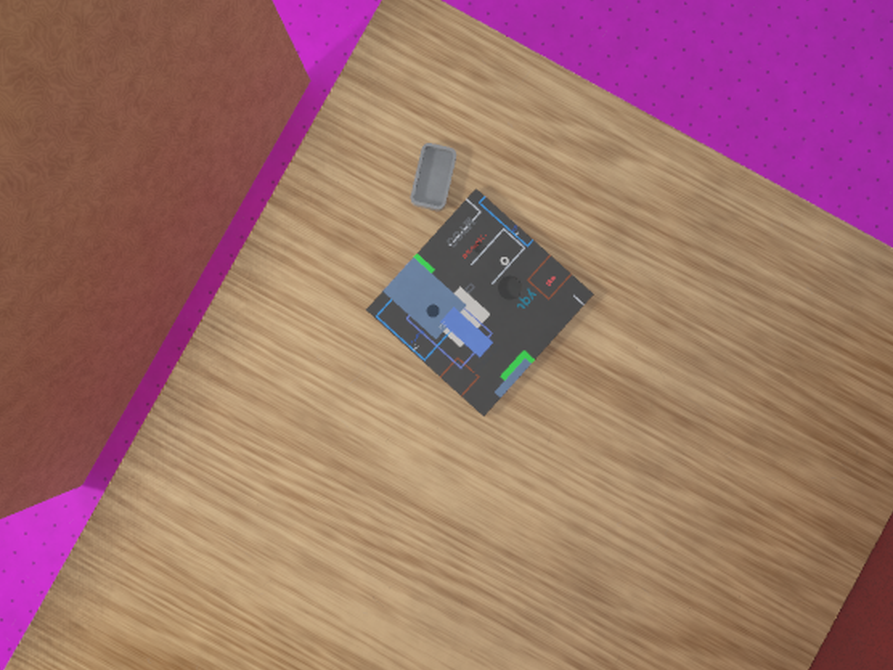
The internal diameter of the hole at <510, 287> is 2.6 cm.
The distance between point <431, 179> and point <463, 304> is 14.3 cm.
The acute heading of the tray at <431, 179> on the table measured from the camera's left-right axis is 77 degrees.
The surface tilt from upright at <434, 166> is 90 degrees.
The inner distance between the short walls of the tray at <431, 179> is 6.2 cm.
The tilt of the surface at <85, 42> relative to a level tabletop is 90 degrees.
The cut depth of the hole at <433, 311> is 0.8 cm.
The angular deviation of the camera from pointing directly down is 1 degree.
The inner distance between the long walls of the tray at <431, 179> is 3.2 cm.
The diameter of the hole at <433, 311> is 1.4 cm.
